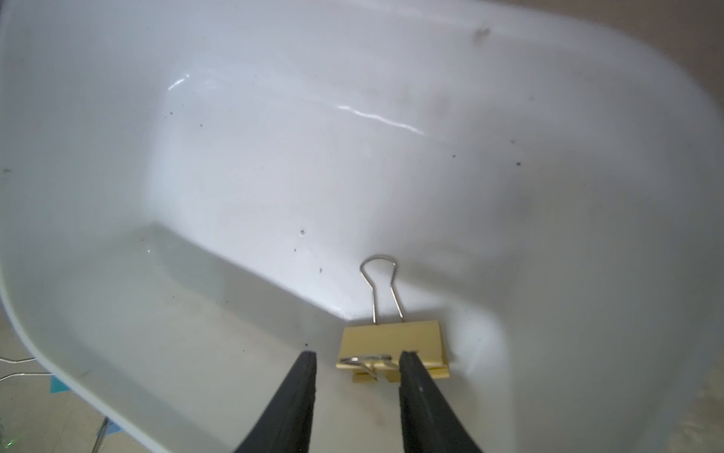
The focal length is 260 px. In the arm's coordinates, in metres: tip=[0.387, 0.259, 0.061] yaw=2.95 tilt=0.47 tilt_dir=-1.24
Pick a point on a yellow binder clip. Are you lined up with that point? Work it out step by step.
Yellow binder clip: at (373, 346)
Going straight down, the gripper lands at: (377, 325)
Gap right in the image ≈ -0.001 m
Gap up in the image ≈ -0.007 m
Image right, in the arm's axes = (cos(yaw), sin(yaw)) = (cos(2.95), sin(2.95)) = (-0.982, 0.190)
Image up, in the arm's axes = (-sin(yaw), cos(yaw)) = (-0.190, -0.982)
Move = gap right × image right + gap up × image up = -0.001 × (-0.982, 0.190) + (-0.007) × (-0.190, -0.982) = (0.002, 0.007) m
Goal = tip + move = (0.387, 0.259) + (0.002, 0.007) = (0.389, 0.266) m
Length of the move = √(0.002² + 0.007²) = 0.007 m
Lined up (within 0.02 m)? 0.007 < 0.02, so yes
